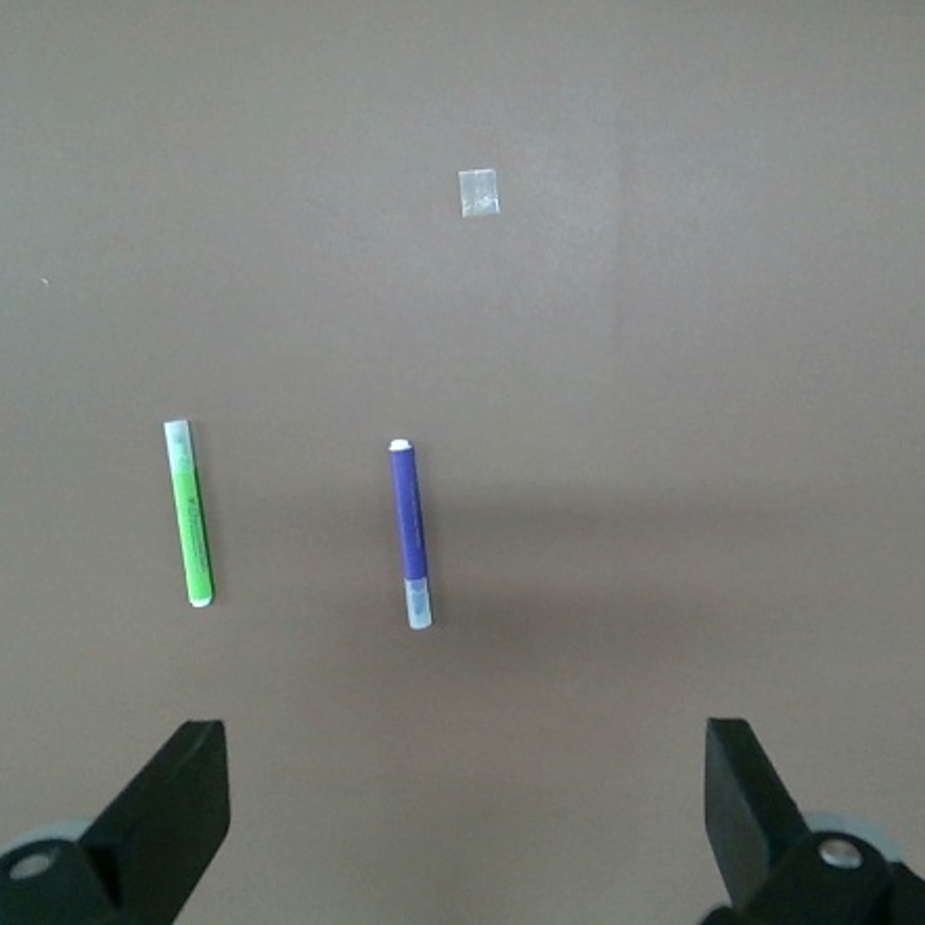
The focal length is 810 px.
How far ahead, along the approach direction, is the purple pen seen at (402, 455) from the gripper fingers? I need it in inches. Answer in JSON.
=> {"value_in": 15.4}
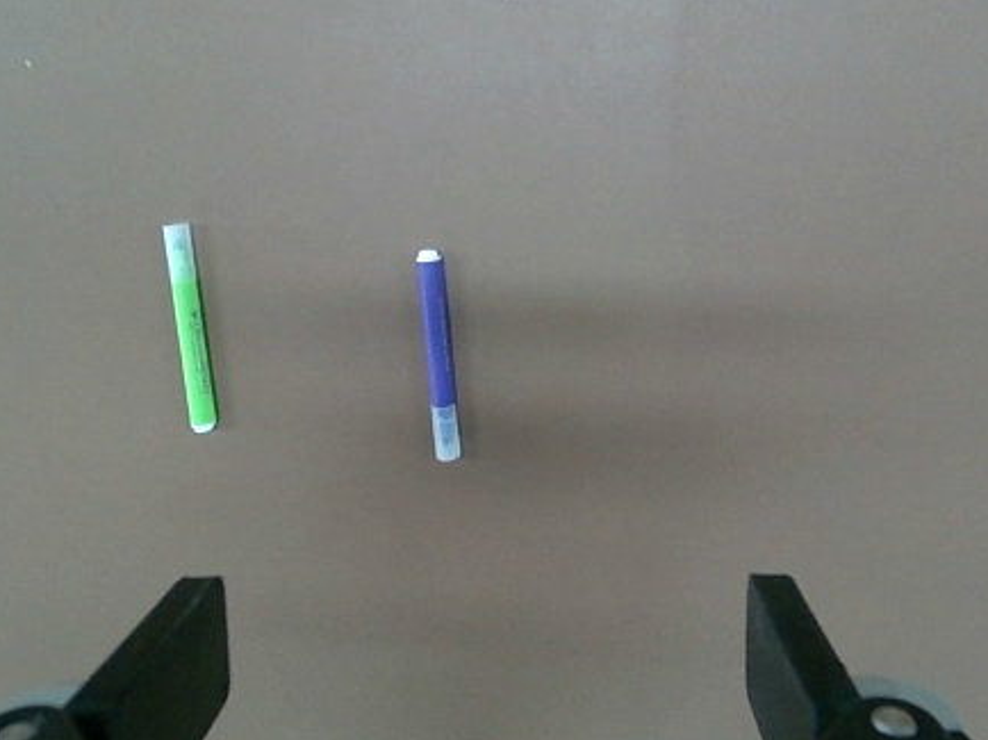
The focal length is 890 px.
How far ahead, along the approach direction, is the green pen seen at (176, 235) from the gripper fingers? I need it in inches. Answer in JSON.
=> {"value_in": 14.9}
